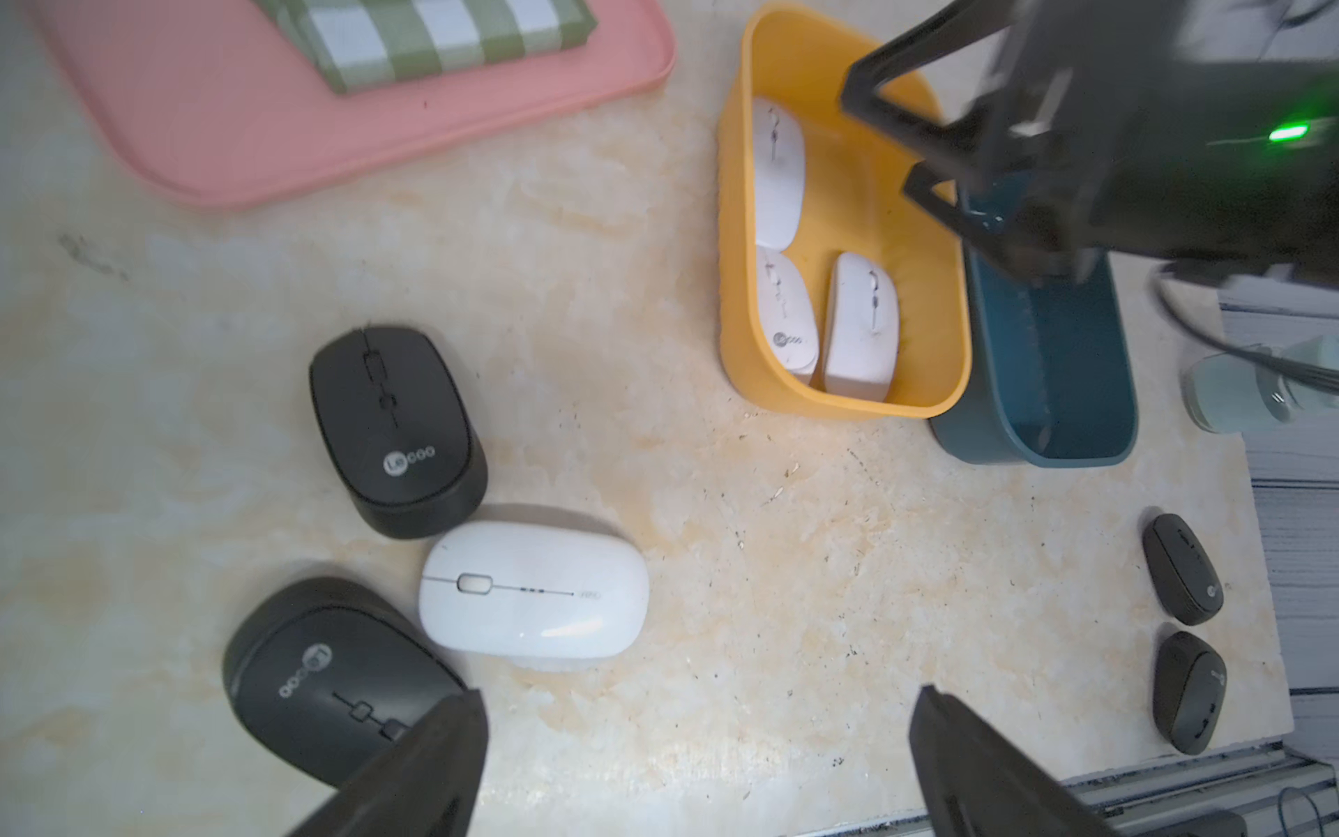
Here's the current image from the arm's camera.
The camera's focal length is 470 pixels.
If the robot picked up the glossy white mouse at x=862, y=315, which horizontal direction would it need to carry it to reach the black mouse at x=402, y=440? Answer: left
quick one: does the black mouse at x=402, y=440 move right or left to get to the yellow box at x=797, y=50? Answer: right
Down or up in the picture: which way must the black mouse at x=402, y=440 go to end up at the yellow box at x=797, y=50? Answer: up
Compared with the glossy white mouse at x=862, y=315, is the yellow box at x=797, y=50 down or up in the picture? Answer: up
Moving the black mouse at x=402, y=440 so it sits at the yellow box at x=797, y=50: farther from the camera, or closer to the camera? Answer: farther
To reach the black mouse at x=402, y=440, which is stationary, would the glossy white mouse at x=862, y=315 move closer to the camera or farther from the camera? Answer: closer
